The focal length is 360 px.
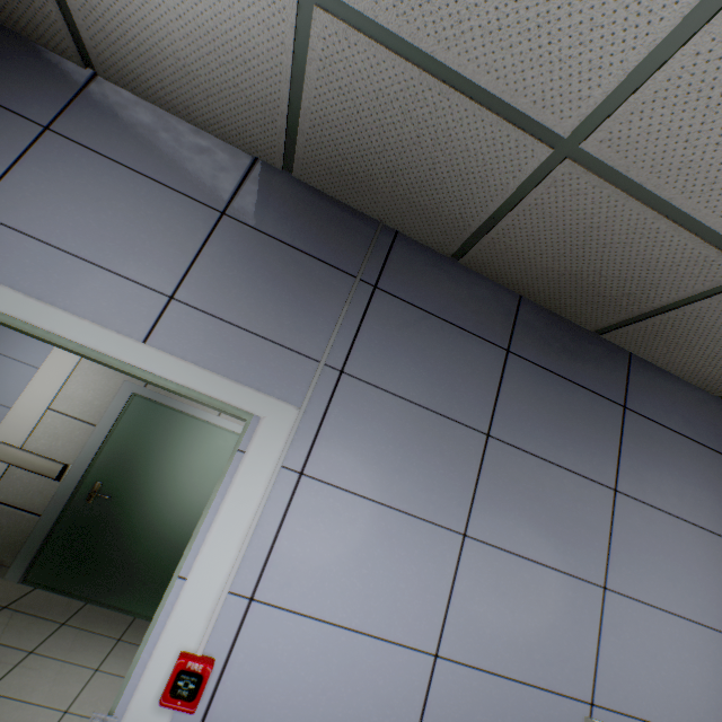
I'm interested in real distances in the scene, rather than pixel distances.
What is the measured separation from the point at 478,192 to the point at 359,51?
2.31 ft

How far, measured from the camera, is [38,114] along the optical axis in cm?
161

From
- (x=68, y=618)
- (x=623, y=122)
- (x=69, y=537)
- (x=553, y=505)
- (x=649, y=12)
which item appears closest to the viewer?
(x=649, y=12)

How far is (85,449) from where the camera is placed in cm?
402

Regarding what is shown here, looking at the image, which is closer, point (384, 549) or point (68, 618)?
point (384, 549)

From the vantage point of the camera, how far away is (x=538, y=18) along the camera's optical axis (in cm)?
101

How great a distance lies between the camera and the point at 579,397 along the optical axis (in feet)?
6.70

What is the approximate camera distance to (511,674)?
62.2 inches

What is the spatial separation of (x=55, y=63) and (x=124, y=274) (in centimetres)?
111

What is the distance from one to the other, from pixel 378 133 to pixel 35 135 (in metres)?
1.50

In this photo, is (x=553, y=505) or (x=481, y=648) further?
(x=553, y=505)

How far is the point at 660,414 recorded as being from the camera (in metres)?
2.18

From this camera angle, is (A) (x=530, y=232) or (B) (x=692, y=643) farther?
(B) (x=692, y=643)

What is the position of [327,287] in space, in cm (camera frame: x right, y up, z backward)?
(-16, 37, -179)

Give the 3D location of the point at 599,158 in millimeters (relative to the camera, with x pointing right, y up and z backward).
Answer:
(848, 720, -1283)

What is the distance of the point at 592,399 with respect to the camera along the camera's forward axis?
206 cm

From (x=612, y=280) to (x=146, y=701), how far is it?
8.38 feet

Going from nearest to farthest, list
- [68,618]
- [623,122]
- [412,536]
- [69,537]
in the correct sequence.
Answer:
[623,122]
[412,536]
[68,618]
[69,537]

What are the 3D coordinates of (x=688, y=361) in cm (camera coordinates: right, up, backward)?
(192, 0, -212)

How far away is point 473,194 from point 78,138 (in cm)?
179

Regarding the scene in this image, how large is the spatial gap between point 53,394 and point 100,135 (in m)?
3.57

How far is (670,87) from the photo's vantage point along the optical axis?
104cm

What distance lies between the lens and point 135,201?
163 cm
